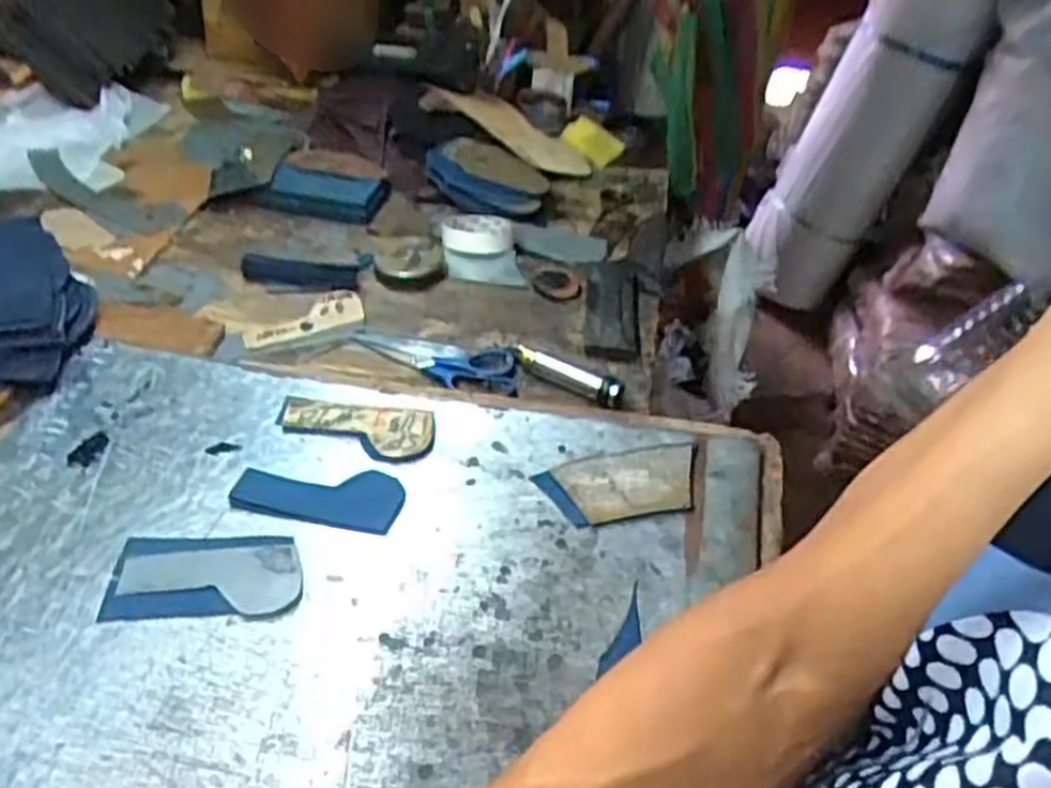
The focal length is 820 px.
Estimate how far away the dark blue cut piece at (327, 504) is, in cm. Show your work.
Opposite edges: (239, 479), (403, 507)
Real size across the view ≈ 13.2 cm
Apparent size = √((403 - 239)² + (507 - 479)²) = 166 px
Depth = focal length · real size / apparent size = 820 · 13.2 / 166 = 65.2 cm
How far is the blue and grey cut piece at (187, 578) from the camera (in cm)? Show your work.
Opposite edges: (110, 581), (302, 578)
Real size across the view ≈ 14.0 cm
Apparent size = √((302 - 110)² + (581 - 578)²) = 192 px
Depth = focal length · real size / apparent size = 820 · 14.0 / 192 = 59.8 cm
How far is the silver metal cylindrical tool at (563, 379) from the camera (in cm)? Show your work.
Opposite edges: (515, 354), (625, 394)
Real size across the view ≈ 11.1 cm
Apparent size = √((625 - 515)² + (394 - 354)²) = 117 px
Depth = focal length · real size / apparent size = 820 · 11.1 / 117 = 77.8 cm
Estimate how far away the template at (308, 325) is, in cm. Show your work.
Opposite edges: (242, 339), (363, 303)
Real size across the view ≈ 13.1 cm
Apparent size = √((363 - 242)² + (339 - 303)²) = 126 px
Depth = focal length · real size / apparent size = 820 · 13.1 / 126 = 85.3 cm
